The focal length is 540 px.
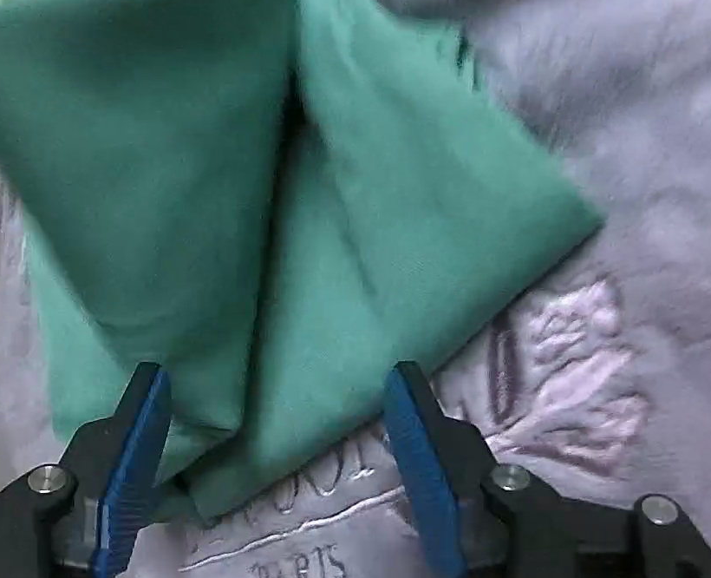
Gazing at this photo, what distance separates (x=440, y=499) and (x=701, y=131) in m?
0.080

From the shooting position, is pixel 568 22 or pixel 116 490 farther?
pixel 568 22

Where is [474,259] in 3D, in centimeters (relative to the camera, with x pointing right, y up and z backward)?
(2.5, 0.6, -10.8)

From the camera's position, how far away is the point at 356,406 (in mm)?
134

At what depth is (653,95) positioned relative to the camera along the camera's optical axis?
0.088m

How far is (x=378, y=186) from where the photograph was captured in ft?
0.397

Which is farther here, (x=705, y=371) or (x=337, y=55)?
(x=337, y=55)

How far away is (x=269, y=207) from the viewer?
15.0cm

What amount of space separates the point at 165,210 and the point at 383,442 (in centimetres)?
8.1

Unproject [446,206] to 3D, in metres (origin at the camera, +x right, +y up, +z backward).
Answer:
(0.020, 0.017, -0.111)

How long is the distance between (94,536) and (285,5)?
12.5cm

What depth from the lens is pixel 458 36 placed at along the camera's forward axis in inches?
4.58

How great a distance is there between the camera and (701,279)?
3.21 inches

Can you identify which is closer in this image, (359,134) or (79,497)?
(79,497)

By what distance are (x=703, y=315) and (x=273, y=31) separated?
116 millimetres

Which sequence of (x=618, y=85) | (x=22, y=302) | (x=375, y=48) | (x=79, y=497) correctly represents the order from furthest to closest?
1. (x=22, y=302)
2. (x=375, y=48)
3. (x=618, y=85)
4. (x=79, y=497)

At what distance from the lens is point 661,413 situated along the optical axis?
8.1cm

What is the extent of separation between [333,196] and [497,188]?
0.049m

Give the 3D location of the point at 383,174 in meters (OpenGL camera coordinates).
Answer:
(0.007, 0.026, -0.120)

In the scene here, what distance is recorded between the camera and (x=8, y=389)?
1.863ft

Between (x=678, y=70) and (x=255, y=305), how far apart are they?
0.404ft

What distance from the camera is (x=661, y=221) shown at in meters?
0.088

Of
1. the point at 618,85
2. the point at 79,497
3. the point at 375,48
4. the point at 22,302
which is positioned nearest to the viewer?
the point at 79,497
